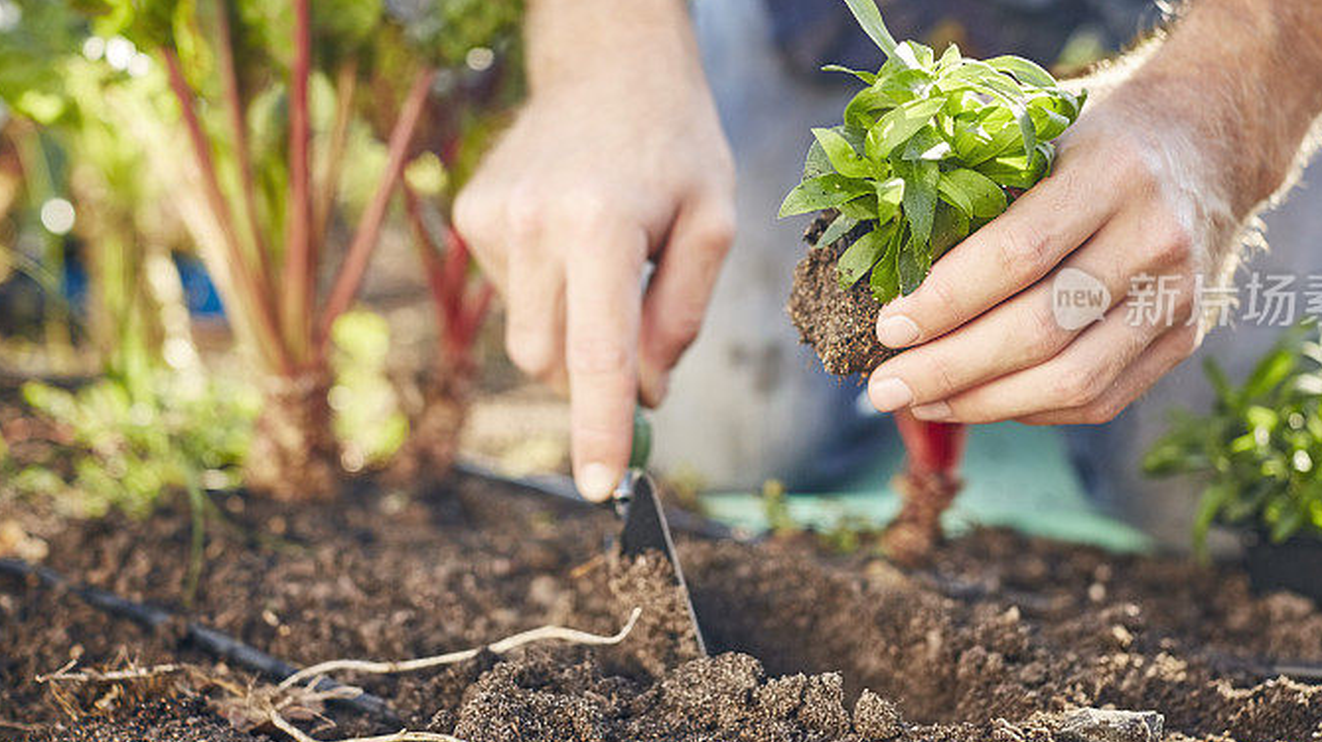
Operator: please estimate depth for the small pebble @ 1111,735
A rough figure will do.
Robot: 42 centimeters
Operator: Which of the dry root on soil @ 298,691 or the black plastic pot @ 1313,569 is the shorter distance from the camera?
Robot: the dry root on soil
